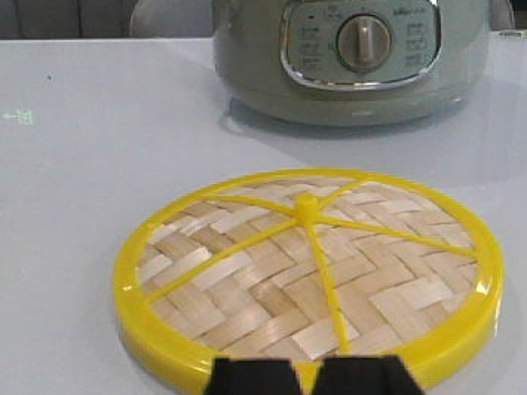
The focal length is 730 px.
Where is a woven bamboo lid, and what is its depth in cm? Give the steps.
Location: (306, 268)
Endpoints: (114, 287), (503, 272)
Span in the image = √((503 - 114)² + (287 - 272)²) = 389 px
Physical span ≈ 21.3 cm
Distance from the camera = focal length × physical span / span in the image = 730 × 21.3 / 389 = 40.0 cm
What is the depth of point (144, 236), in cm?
44.1
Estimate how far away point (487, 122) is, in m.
0.63
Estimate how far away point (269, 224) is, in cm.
41.4
